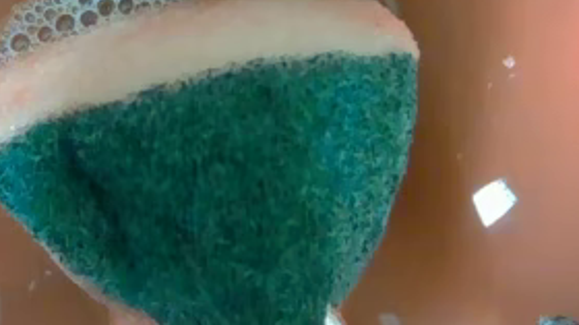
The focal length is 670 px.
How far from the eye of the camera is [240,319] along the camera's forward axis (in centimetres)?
8.2

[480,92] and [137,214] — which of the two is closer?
[137,214]

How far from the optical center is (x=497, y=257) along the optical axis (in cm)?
11.1

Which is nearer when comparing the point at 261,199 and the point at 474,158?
the point at 261,199

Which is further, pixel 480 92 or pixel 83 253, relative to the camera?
pixel 480 92

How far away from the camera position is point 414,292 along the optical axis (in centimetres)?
11.0

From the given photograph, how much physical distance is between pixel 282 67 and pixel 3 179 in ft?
0.11

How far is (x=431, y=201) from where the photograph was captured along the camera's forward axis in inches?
4.14

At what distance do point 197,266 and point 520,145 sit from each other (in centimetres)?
5.4

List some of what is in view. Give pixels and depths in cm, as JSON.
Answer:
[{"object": "green sponge", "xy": [209, 154], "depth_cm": 7.3}]

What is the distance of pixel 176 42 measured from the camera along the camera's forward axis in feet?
0.24

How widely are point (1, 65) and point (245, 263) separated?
0.04 m

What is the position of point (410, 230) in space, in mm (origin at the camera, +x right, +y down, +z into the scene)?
(18, 10, 106)

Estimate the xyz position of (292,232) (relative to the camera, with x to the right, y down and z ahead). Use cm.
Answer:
(0.0, 0.8, 7.7)

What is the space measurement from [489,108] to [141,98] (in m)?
0.05

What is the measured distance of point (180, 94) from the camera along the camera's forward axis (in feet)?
0.23

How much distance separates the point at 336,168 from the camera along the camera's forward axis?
0.08 m

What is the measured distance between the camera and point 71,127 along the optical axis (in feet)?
0.23
